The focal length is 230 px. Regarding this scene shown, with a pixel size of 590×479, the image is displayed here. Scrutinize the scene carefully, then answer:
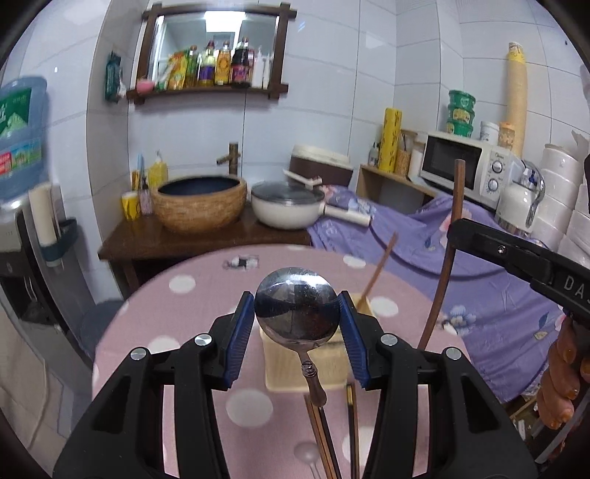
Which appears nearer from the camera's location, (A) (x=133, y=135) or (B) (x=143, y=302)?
(B) (x=143, y=302)

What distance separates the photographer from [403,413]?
43 mm

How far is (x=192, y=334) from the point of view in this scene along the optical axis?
1.245 feet

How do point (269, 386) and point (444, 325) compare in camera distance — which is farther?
point (444, 325)

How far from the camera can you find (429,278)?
0.688m

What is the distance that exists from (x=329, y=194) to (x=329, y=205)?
0.111 meters

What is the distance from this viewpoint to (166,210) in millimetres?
661

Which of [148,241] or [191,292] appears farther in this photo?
[148,241]

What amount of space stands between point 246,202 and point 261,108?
1.549 ft

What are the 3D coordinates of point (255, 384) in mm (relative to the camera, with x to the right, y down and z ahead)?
(-64, 238, 307)

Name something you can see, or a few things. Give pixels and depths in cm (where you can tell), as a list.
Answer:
- woven basin [201, 203]: 66.9 cm
- white pot [286, 210]: 76.2 cm
- pink dotted table [177, 317]: 41.2 cm
- wooden counter [184, 240]: 70.4 cm
- cream utensil holder [291, 369]: 26.5 cm
- microwave [465, 166]

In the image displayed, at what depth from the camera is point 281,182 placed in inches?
37.09

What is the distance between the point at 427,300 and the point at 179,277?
2.150 ft

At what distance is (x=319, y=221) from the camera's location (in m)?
0.860

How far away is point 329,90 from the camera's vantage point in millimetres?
1017

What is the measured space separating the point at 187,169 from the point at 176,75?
0.470m

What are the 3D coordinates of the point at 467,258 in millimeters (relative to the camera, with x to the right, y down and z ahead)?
(589, 71, 609)

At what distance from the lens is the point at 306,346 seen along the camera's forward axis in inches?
4.31
